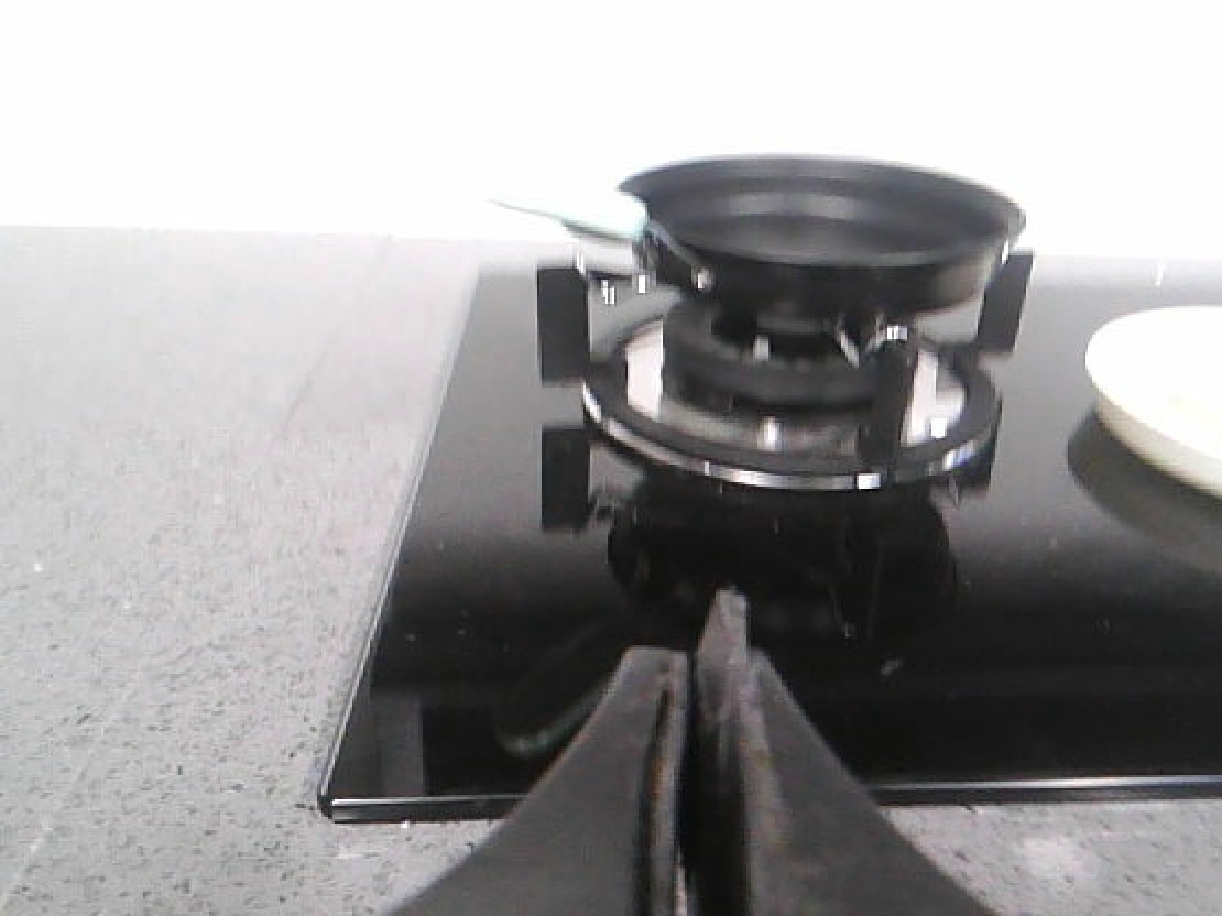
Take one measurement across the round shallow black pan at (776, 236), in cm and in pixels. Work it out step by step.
Actual span ~ 13.2 cm
Edge pixels: (641, 237), (1011, 237)
Apparent span = 1011 - 641 = 370 px
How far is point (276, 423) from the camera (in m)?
0.441
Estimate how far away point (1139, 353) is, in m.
0.506
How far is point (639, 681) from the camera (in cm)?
11.9
